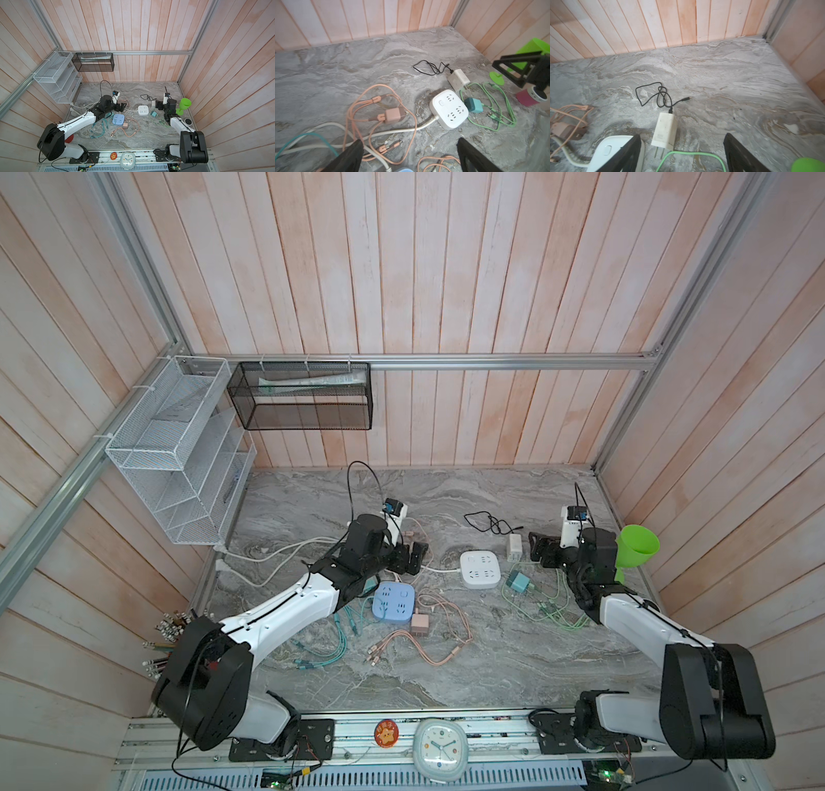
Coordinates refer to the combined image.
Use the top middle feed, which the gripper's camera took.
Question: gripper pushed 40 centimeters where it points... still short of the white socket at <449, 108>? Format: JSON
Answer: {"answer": false}

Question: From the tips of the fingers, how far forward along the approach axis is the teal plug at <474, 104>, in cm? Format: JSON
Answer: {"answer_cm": 19.4}

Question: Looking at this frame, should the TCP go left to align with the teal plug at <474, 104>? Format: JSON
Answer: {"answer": false}

